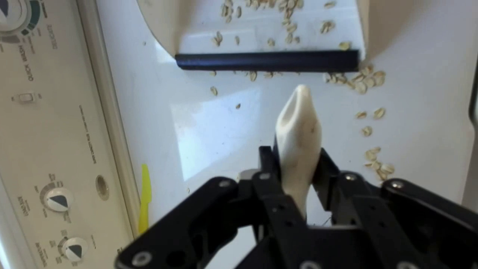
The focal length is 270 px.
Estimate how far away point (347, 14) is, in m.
0.19
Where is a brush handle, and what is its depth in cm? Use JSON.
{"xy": [297, 125], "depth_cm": 14.4}
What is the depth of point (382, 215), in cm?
9.4
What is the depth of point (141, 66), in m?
0.37
